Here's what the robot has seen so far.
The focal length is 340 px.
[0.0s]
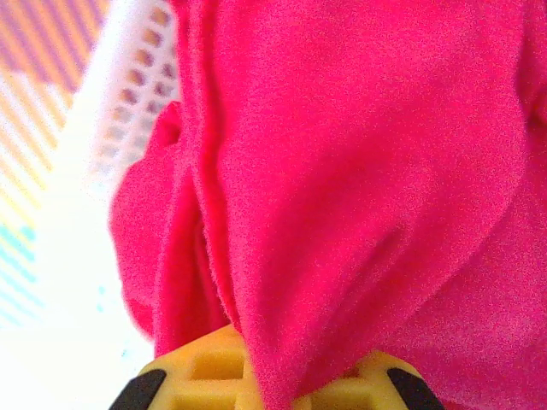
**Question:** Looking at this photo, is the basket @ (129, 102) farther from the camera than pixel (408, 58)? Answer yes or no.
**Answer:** Yes

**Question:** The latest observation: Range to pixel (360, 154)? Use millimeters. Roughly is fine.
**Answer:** 83 millimeters

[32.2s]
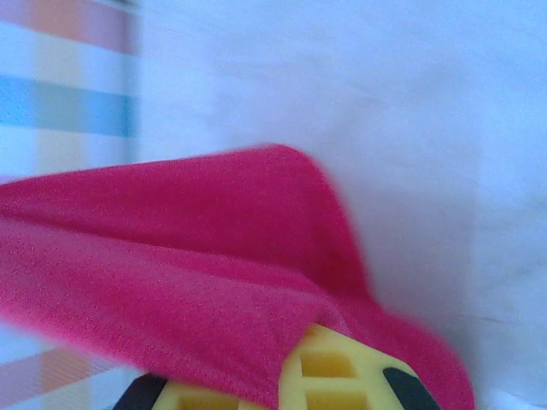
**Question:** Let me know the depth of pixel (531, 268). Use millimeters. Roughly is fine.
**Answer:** 206 millimeters

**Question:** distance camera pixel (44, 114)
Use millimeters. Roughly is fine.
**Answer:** 619 millimeters

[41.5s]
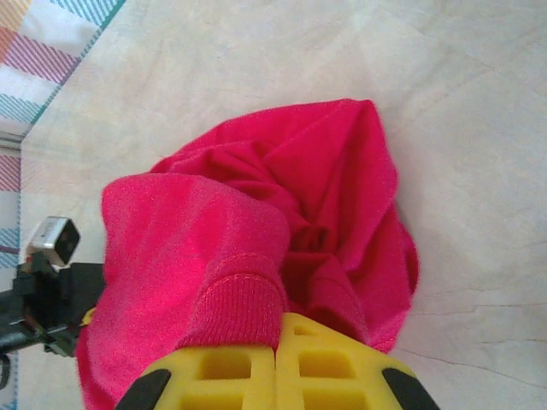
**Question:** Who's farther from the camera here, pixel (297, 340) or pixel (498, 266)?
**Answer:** Pixel (498, 266)

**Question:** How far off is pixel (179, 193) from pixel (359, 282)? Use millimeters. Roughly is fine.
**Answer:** 109 millimeters

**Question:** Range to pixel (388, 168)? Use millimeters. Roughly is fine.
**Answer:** 180 millimeters

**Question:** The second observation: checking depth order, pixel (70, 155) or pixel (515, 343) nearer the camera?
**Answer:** Pixel (515, 343)

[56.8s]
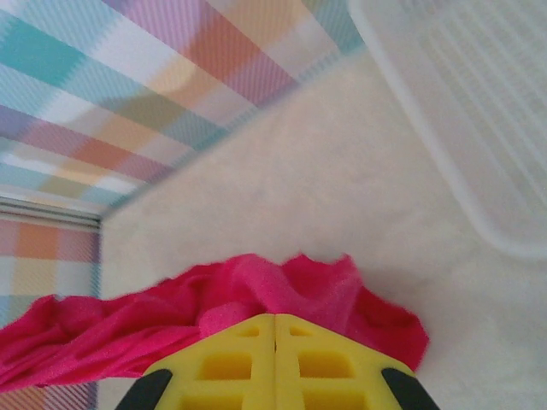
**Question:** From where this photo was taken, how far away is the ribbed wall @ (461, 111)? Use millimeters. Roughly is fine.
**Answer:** 380 millimeters

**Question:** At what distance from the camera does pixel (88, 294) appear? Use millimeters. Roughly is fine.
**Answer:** 861 millimeters

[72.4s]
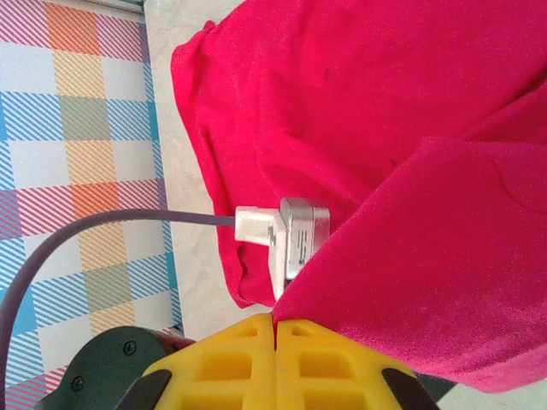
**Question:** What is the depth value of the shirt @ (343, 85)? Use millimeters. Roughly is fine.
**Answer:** 328 millimeters

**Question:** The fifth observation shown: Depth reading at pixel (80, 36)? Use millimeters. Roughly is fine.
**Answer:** 667 millimeters

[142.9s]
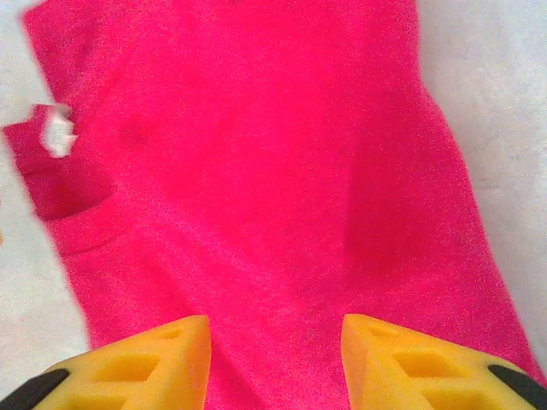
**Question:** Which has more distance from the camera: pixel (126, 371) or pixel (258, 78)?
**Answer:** Pixel (258, 78)

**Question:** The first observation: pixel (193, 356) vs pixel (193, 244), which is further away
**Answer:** Pixel (193, 244)

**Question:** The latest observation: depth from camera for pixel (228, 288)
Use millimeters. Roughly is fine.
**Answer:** 154 millimeters

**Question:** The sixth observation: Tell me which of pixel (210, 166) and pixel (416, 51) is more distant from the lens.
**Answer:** Pixel (210, 166)

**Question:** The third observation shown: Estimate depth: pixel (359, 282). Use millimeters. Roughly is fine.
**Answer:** 171 millimeters

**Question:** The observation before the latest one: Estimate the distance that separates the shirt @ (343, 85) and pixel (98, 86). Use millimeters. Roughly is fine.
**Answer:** 570 millimeters

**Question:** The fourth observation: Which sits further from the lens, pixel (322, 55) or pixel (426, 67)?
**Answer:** Pixel (322, 55)

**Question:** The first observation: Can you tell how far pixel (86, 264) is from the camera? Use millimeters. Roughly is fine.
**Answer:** 175 millimeters

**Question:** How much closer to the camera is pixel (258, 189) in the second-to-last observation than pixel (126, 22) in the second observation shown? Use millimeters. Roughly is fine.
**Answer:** 261 millimeters

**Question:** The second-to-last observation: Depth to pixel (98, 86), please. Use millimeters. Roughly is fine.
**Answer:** 686 millimeters

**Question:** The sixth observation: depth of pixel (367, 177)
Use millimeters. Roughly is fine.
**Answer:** 123 millimeters

